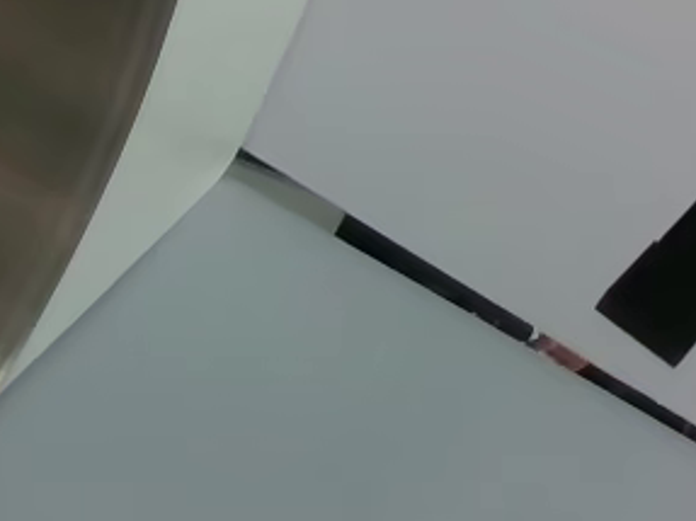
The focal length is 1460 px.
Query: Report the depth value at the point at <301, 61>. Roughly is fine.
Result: 34 in
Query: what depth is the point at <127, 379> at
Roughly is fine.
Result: 29 in
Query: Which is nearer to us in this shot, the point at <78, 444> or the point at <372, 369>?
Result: the point at <78, 444>
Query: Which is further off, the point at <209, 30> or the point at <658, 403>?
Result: the point at <658, 403>
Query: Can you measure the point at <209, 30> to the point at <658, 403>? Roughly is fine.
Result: 14 in
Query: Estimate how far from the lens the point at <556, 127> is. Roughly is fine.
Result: 33 in
